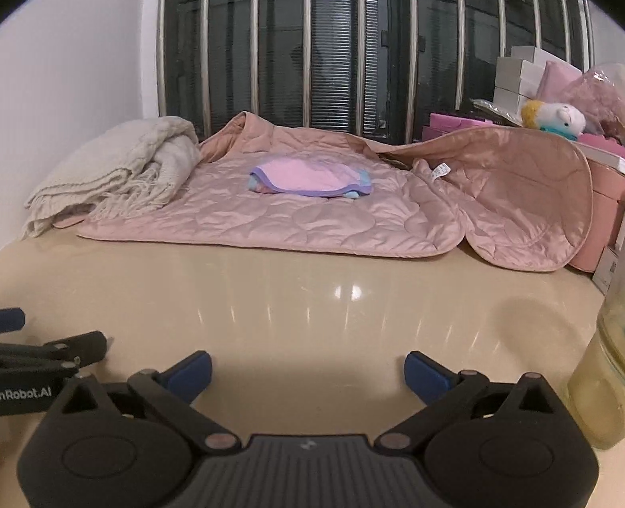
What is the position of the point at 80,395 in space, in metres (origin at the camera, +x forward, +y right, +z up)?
(0.059, -0.068, -0.039)

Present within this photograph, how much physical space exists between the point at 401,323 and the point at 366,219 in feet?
0.51

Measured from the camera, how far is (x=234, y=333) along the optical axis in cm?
17.4

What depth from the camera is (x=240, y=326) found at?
180 millimetres

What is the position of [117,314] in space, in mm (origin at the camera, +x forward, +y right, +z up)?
(185, -147, -42)

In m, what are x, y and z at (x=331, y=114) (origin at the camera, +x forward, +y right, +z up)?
(0.743, 0.051, 0.380)

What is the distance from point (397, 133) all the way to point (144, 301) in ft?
2.52

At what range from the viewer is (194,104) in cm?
73.2

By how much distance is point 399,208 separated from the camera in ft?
1.15

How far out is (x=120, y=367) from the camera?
0.460 ft

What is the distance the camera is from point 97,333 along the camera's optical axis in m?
0.14

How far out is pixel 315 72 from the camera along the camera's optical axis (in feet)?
2.25

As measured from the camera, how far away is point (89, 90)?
0.50 m

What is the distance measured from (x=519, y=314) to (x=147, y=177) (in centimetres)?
46.3

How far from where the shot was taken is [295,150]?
2.278ft

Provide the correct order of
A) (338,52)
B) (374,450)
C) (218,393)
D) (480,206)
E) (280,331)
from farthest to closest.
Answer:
(338,52) > (480,206) > (280,331) > (218,393) > (374,450)

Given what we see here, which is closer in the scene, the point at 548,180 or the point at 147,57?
the point at 548,180

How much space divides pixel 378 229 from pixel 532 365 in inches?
7.50

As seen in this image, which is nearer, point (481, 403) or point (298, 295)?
point (481, 403)

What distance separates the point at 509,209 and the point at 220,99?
0.73 meters

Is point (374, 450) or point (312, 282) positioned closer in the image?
point (374, 450)

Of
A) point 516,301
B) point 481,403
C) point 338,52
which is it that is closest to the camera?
point 481,403

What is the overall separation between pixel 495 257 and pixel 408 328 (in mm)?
149
